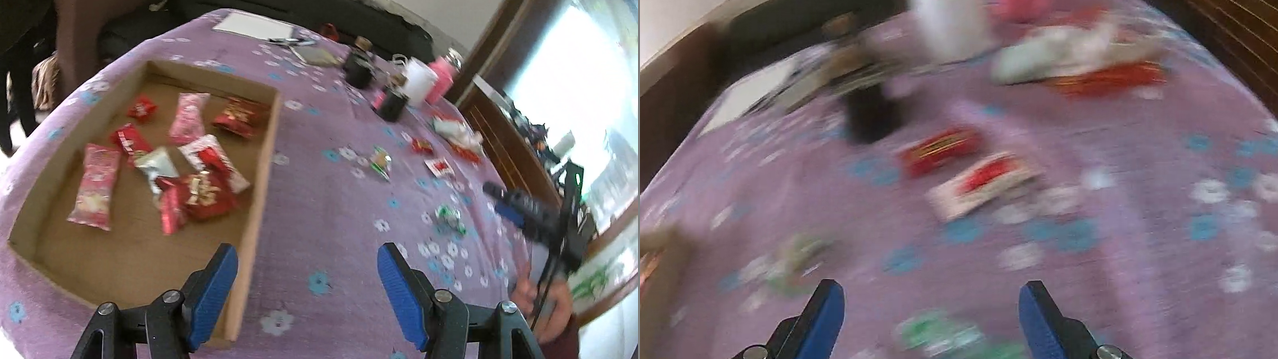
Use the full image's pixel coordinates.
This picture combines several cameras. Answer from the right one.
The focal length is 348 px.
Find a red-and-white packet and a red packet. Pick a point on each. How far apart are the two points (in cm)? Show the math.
Red-and-white packet: pixel (982, 182), depth ≈ 24.7 cm
Red packet: pixel (943, 150), depth ≈ 27.6 cm
Gap across the image ≈ 3.8 cm
Depth gap = 27.6 - 24.7 = 2.9 cm
Straight-line distance = √(gap across the image² + depth gap²) = √(3.8² + 2.9²) = 4.8 cm
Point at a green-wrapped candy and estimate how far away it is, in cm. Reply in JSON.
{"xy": [960, 343], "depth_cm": 18.0}
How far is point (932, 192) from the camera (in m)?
0.268
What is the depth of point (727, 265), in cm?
28.2
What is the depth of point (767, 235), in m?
0.292
